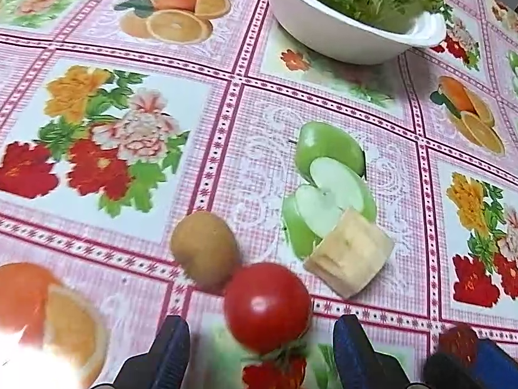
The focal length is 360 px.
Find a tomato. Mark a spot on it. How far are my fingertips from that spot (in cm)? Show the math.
Where the fingertips would meet: at (259, 324), depth ≈ 13.1 cm
Tomato: at (266, 305), depth ≈ 12.1 cm
Ahead = object depth − fingertip depth = 12.1 − 13.1 = -1.0 cm
Right of the fingertips ≈ 0.2 cm
Down from the fingertips ≈ -1.0 cm
Straight-line distance = √(ahead² + right² + down²) = √((-1.0)² + 0.2² + (-1.0)²) = 1.4 cm
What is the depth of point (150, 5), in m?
0.220
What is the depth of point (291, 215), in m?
0.170
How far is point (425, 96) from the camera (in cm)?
24.7
